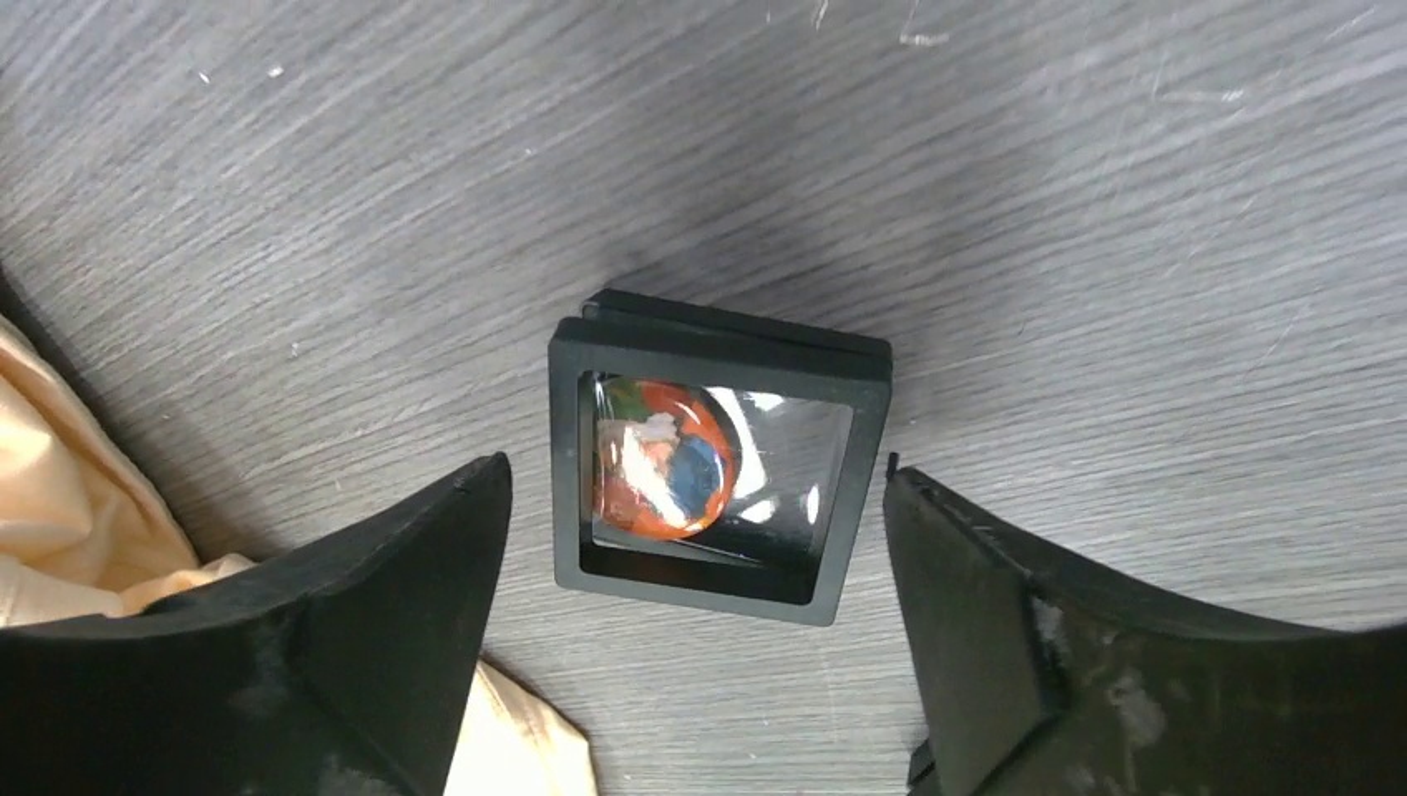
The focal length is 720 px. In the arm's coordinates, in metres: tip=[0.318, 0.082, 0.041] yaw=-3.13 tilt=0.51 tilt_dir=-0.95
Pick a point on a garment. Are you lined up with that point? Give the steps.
Garment: pixel (95, 548)
Spot straight below the gripper: (717, 441)
Error right in the image ≈ -0.211 m
Error up in the image ≈ -0.069 m
Image right, in the arm's axes = (cos(yaw), sin(yaw)) = (cos(-3.13), sin(-3.13)) = (-1.000, -0.012)
Image up, in the arm's axes = (-sin(yaw), cos(yaw)) = (0.012, -1.000)
Move = error right × image right + error up × image up = -0.211 × (-1.000, -0.012) + (-0.069) × (0.012, -1.000) = (0.210, 0.072) m
Goal = tip + move = (0.318, 0.082) + (0.210, 0.072) = (0.528, 0.154) m
Distance to move = √(0.210² + 0.072²) = 0.222 m
Lined up (within 0.02 m)? 0.222 ≥ 0.02, so no
